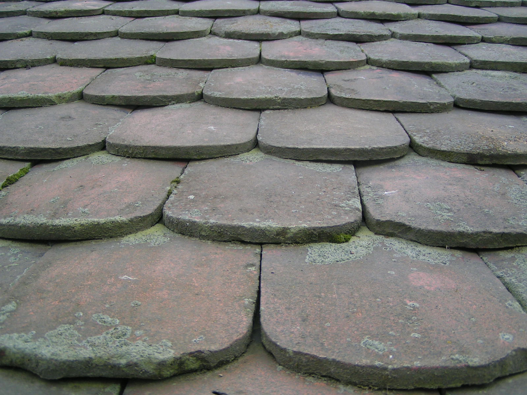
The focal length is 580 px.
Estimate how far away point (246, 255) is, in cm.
52.2
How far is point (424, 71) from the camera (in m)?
0.785
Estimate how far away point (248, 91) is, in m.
0.713
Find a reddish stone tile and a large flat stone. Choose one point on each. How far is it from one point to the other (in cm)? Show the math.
Reddish stone tile: pixel (185, 132), depth ≈ 64.7 cm
Large flat stone: pixel (264, 199), depth ≈ 56.1 cm
Gap in the image plane ≈ 11.5 cm
Depth gap = 64.7 - 56.1 = 8.6 cm
Distance = √(gap in the image plane² + depth gap²) = √(11.5² + 8.6²) = 14.4 cm
